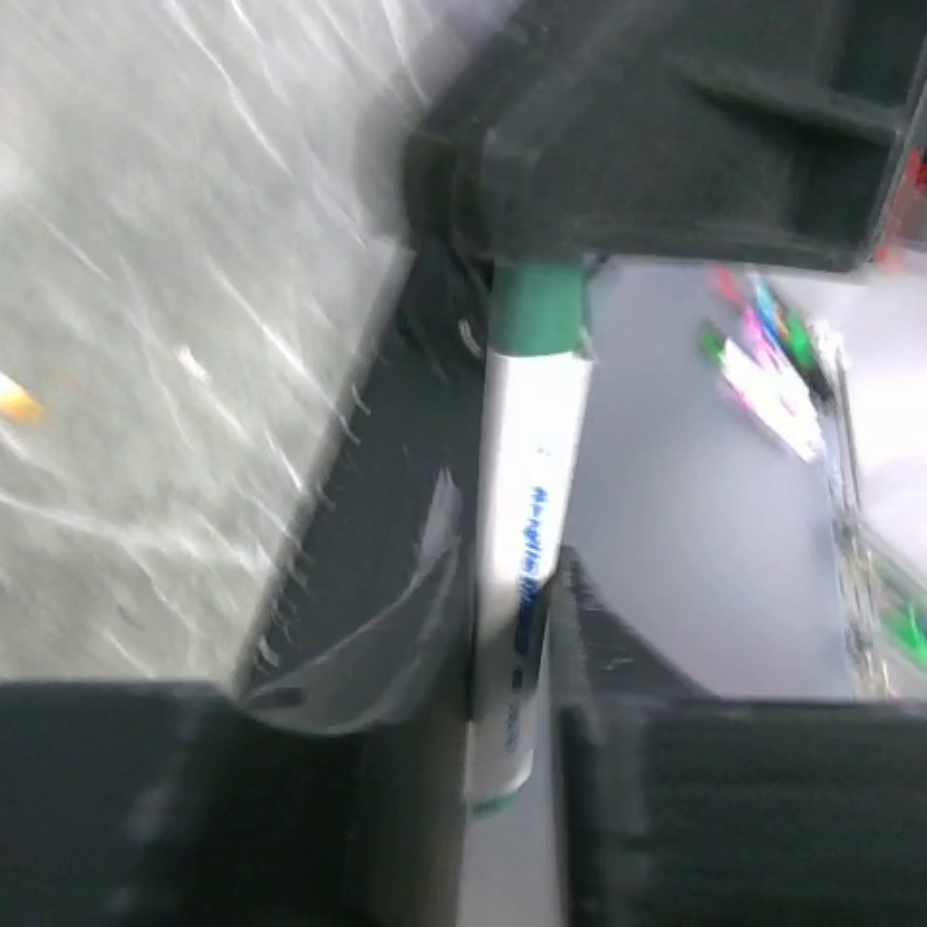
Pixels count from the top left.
Q1. Does the yellow-capped pen at pixel 10,404 miss out on being the less distant of it and the slim white plastic marker pen at pixel 537,352 from the lens?
A1. yes

Q2. To get the yellow-capped pen at pixel 10,404 sharp after focusing on the slim white plastic marker pen at pixel 537,352, would the focus have to move closer in?
A2. no

Q3. Moving sideways at a steady speed, the yellow-capped pen at pixel 10,404 would exit the picture slowest by heading which way, right or left?
A3. right

Q4. If horizontal pixel positions are counted from the image's right edge, is the yellow-capped pen at pixel 10,404's value smaller or larger than the gripper's?
A4. larger

